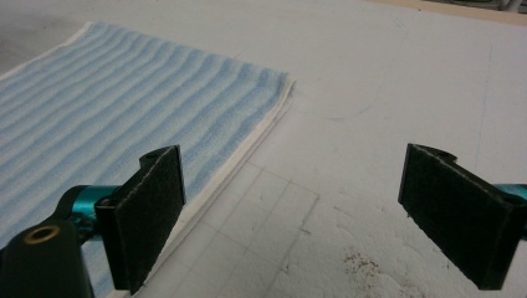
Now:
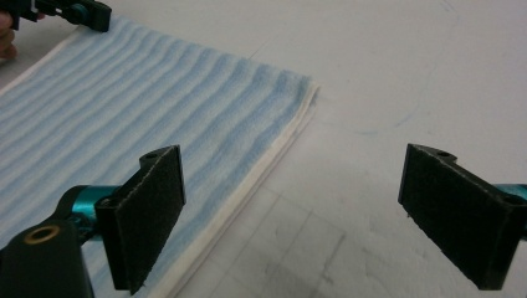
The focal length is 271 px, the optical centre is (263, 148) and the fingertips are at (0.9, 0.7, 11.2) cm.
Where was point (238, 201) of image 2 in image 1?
[227, 172]
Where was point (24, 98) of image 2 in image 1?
[11, 90]
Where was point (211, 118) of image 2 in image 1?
[201, 107]
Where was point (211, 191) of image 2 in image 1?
[204, 164]
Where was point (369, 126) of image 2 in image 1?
[337, 113]
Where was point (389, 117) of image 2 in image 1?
[354, 106]
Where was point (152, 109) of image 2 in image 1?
[144, 100]
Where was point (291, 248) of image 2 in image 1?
[274, 209]
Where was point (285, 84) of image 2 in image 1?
[266, 80]
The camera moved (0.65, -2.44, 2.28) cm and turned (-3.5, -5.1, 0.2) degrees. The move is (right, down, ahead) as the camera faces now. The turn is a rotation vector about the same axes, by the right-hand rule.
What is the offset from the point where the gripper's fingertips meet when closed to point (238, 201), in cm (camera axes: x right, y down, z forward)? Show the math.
Same point in image 1: (227, 172)
Lens distortion: small
Without the rotation = (227, 172) rotated by (3.5, 5.1, -0.2) degrees = (251, 155)
Parallax in y = 155 - 201 = -46 px
Pixels from centre = 155 - 148 = 7 px
Depth = (focal length * move down - pixels from centre * move ahead) / parallax = (271 * (-2.44) - 7 * 2.28) / (-46) = (-661.24 - 15.96) / (-46) = -677.2 / (-46) = 14.7 cm
Right of the camera = (x - centre x) * depth / focal length = (238 - 263) * 14.7 / 271 = -1.4 cm
Down from the camera = (y - centre y) * depth / focal length = (201 - 148) * 14.7 / 271 = 2.9 cm
From the fingertips = (right, down, depth) - fingertips = (-1.4, 2.9, 14.7) - (0.9, 0.7, 11.2) = (-2.3, 2.2, 3.5) cm
Between the fingers? no
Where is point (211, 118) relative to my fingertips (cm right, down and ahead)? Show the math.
Same point in image 1: (201, 107)
Lens distortion: small
Without the rotation = (201, 107) rotated by (3.5, 5.1, -0.2) degrees = (225, 91)
Parallax in y = 91 - 118 = -27 px
Pixels from centre = 91 - 148 = -57 px
Depth = (focal length * move down - pixels from centre * move ahead) / parallax = (271 * (-2.44) - (-57) * 2.28) / (-27) = (-661.24 - (-129.96)) / (-27) = -531.28 / (-27) = 19.7 cm
Right of the camera = (x - centre x) * depth / focal length = (211 - 263) * 19.7 / 271 = -3.8 cm
Down from the camera = (y - centre y) * depth / focal length = (118 - 148) * 19.7 / 271 = -2.2 cm
From the fingertips = (right, down, depth) - fingertips = (-3.8, -2.2, 19.7) - (0.9, 0.7, 11.2) = (-4.7, -2.9, 8.5) cm
Between the fingers? no
